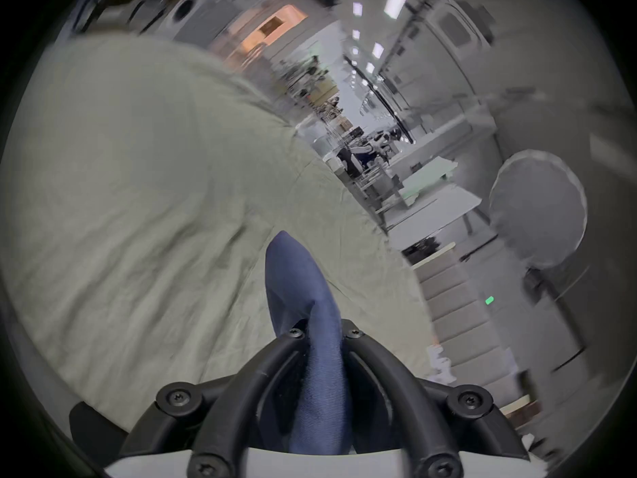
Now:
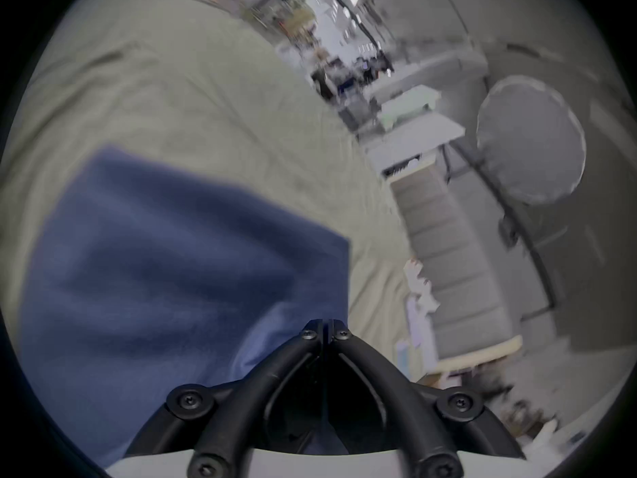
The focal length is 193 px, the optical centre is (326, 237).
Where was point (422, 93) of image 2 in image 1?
[439, 164]
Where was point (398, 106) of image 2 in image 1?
[418, 180]
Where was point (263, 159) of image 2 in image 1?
[344, 309]
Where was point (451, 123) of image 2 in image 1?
[468, 193]
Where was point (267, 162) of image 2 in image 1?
[346, 310]
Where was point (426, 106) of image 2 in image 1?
[444, 176]
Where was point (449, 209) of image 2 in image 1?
[465, 293]
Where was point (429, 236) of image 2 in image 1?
[449, 319]
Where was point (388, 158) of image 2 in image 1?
[412, 234]
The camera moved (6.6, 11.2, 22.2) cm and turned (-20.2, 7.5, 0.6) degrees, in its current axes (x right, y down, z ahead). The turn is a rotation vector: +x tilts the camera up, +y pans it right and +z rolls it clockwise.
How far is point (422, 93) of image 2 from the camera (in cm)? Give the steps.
Match in image 1: (439, 164)
Lens distortion: too large to triangulate
Depth by eye ≈ 309.9 cm
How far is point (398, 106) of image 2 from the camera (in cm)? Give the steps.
Match in image 1: (418, 180)
Lens distortion: too large to triangulate
Depth by eye ≈ 326.2 cm
